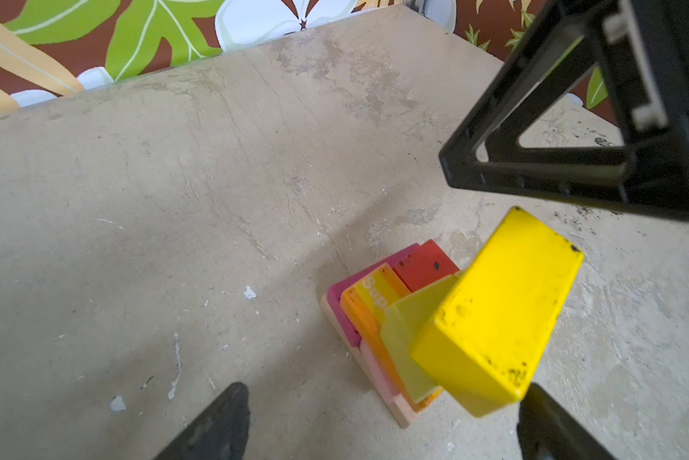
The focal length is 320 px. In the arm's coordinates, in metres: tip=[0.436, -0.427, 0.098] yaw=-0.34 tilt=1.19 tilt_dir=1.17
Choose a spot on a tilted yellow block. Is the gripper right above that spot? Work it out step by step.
Tilted yellow block: at (499, 314)
Spot straight below the gripper: (355, 451)
Error right in the picture: about 0.031 m
Error up in the picture: about 0.018 m
Picture right, in the arm's axes = (cos(yaw), sin(yaw)) = (cos(-0.34), sin(-0.34)) = (0.943, -0.333)
Picture up, in the arm's axes = (-sin(yaw), cos(yaw)) = (0.333, 0.943)
Move = error right * picture right + error up * picture up = 0.031 * (0.943, -0.333) + 0.018 * (0.333, 0.943) = (0.035, 0.007) m
Target = tip + move = (0.436, -0.427) + (0.035, 0.007) = (0.471, -0.420) m
Length of the move = sqrt(0.035^2 + 0.007^2) = 0.036 m
Lined up (within 0.02 m)? 0.036 >= 0.02, so no
